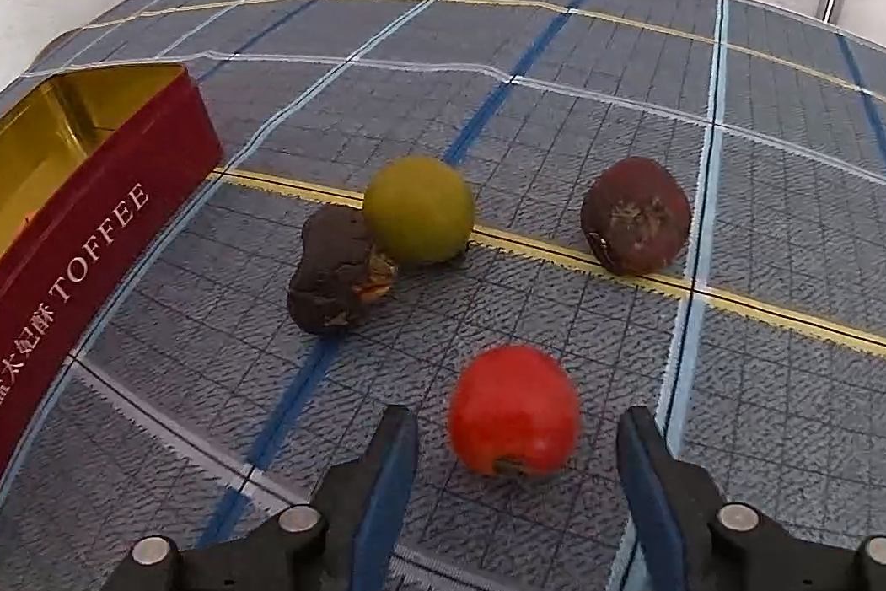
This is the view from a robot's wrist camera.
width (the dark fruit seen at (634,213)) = 4 centimeters
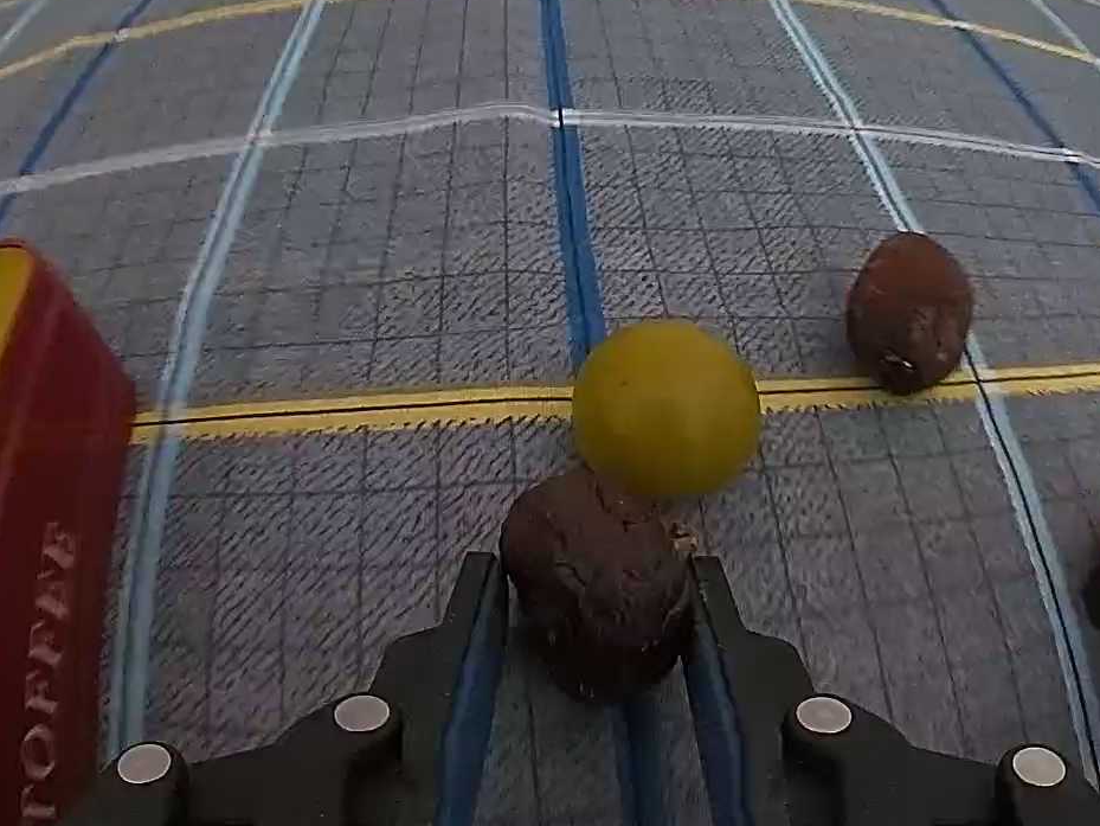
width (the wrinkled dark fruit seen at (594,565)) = 3 centimeters
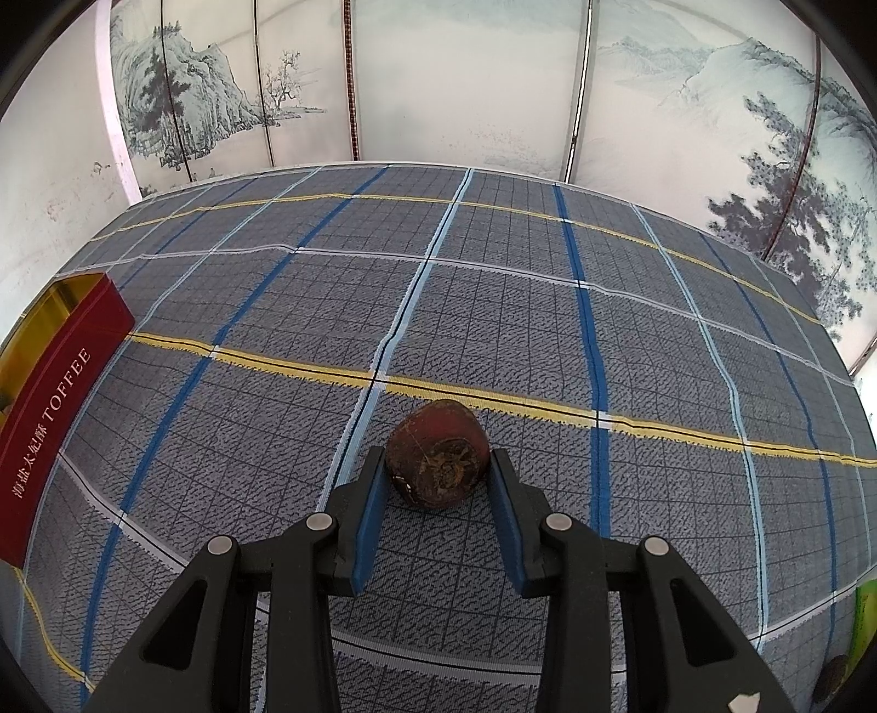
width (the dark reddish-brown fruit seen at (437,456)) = 3 centimeters
